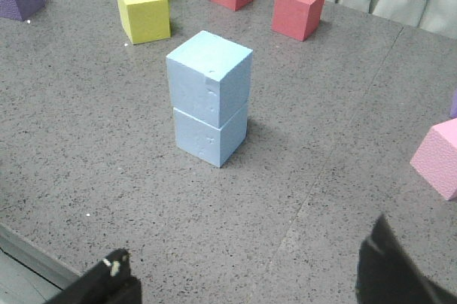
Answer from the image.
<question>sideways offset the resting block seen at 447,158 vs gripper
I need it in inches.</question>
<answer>Right 8.4 inches.</answer>
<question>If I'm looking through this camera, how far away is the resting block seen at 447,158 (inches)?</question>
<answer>~15.3 inches.</answer>
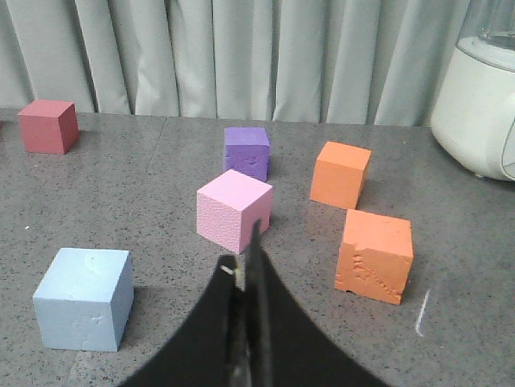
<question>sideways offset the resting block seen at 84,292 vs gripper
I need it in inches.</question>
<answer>Left 4.8 inches.</answer>
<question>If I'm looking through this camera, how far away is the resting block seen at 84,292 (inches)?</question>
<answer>~13.1 inches.</answer>
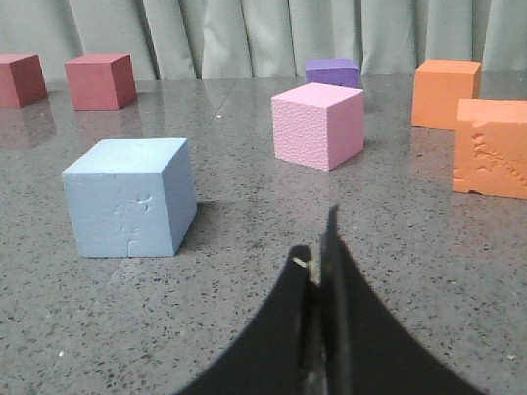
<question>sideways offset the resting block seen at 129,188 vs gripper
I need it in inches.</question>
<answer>Left 4.4 inches.</answer>
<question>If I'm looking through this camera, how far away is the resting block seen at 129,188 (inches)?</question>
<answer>~11.4 inches.</answer>
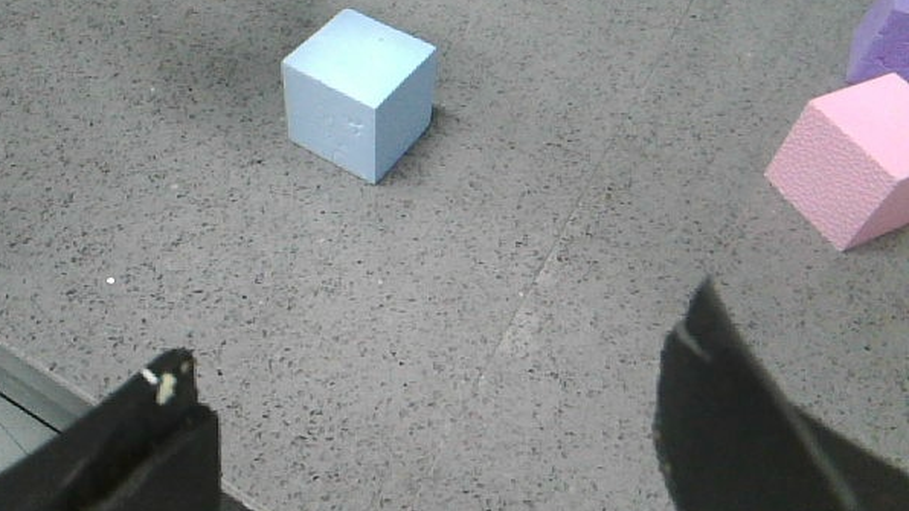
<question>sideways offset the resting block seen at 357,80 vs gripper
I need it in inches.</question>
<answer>Left 1.4 inches.</answer>
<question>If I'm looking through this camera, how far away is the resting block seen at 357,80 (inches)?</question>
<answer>~15.0 inches.</answer>
